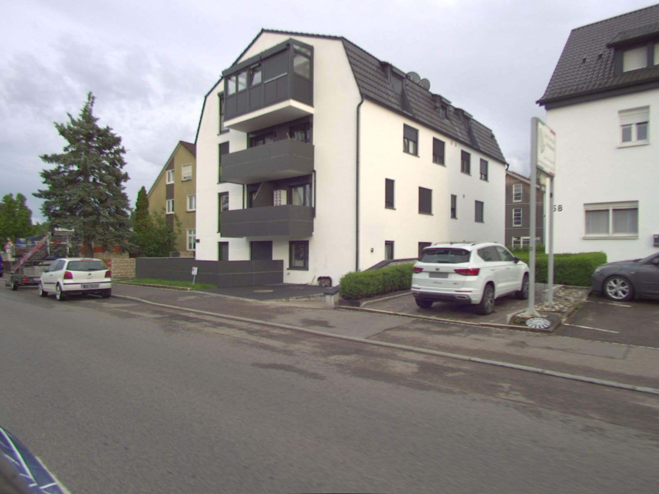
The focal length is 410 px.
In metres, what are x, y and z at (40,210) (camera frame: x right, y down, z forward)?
(-18.56, -2.25, 27.01)

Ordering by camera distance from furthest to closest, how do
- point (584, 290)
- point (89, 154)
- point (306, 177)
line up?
point (89, 154), point (306, 177), point (584, 290)

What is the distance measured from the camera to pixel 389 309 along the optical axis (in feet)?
33.2

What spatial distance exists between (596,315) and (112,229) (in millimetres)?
29674

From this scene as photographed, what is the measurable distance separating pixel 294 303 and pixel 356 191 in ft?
19.6

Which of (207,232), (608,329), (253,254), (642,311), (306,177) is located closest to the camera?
(608,329)

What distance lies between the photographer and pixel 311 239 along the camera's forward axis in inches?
748

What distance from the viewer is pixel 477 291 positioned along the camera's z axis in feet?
28.6

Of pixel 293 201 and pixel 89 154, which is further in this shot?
pixel 89 154

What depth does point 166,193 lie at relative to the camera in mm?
37967

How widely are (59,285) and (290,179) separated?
10.3 meters

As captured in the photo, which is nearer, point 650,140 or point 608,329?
point 608,329

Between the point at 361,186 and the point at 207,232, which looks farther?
the point at 207,232

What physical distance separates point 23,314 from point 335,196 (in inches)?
454

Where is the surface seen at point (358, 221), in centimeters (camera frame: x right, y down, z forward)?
(122, -102, 1710)

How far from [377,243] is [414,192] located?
4046mm

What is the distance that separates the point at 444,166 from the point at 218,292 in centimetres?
1419

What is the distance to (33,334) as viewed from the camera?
8373 millimetres

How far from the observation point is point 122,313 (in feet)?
37.9

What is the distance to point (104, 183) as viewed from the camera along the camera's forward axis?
30347 millimetres

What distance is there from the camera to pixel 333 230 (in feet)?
59.2

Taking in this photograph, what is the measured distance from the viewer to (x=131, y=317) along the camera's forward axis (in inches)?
419

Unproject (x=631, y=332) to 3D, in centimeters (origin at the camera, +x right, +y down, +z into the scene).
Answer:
(528, 145, 705)
